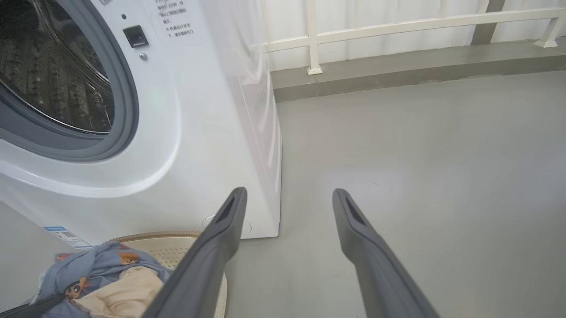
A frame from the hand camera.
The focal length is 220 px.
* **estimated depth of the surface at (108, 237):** 53.9 cm.
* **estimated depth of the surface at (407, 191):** 59.3 cm.
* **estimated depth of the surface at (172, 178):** 38.6 cm.
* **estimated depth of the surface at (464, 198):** 54.5 cm.
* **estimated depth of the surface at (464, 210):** 52.2 cm.
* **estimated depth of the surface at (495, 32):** 106.0 cm.
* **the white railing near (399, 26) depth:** 98.8 cm.
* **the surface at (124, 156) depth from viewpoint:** 38.0 cm.
